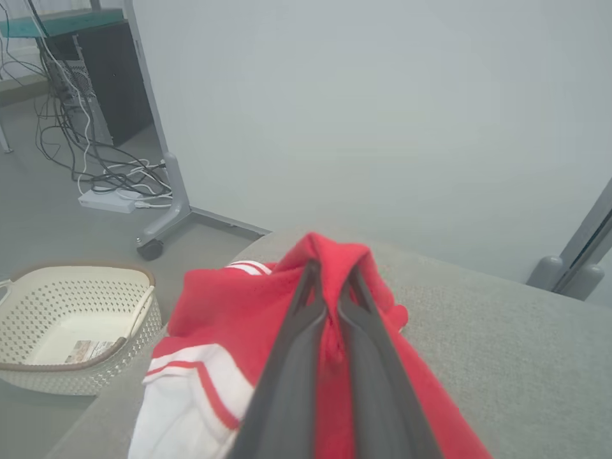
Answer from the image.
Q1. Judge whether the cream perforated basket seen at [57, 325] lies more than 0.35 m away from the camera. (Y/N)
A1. Y.

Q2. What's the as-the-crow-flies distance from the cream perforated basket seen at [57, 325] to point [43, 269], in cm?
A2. Best guess: 13.0 cm.

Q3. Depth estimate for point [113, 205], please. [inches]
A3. 39.8 in, roughly.

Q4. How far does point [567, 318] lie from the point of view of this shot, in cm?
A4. It's about 28.3 cm away.

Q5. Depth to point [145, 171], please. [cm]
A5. The camera is 113.1 cm from point [145, 171].

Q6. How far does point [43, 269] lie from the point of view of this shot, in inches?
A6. About 24.3 in.

